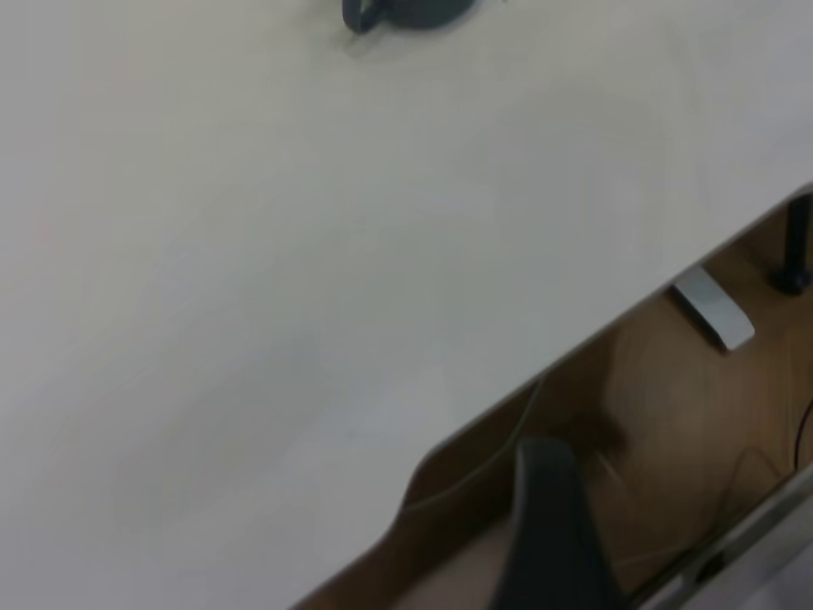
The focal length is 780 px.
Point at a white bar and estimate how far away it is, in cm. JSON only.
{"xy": [714, 309], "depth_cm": 137.4}
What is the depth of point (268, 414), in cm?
46.8
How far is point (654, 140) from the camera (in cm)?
52.9
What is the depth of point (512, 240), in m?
0.505
